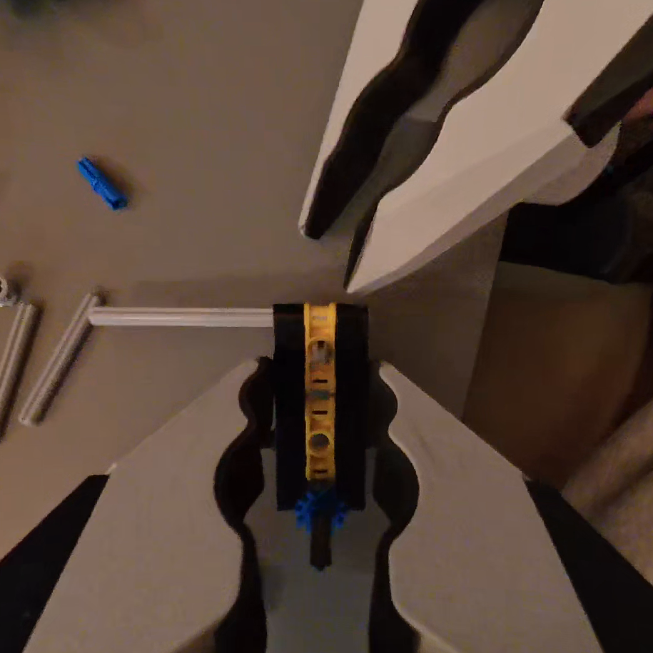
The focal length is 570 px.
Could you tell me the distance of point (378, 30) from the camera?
0.492ft

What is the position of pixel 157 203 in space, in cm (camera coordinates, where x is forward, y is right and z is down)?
(17.2, -4.9, -3.3)

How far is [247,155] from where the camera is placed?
18.0 centimetres

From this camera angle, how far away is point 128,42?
0.181 metres

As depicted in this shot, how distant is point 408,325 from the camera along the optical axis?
17.7 centimetres

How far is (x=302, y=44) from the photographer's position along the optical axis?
0.190 meters

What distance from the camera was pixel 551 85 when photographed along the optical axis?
0.121 meters

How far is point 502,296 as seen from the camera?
27.1 centimetres

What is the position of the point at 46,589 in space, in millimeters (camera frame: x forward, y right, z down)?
(70, -37, 35)

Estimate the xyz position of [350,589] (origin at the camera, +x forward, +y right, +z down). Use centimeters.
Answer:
(15.7, 0.7, 7.8)

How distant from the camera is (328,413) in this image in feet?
0.480

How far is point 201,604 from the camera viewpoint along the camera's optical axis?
6.8 centimetres
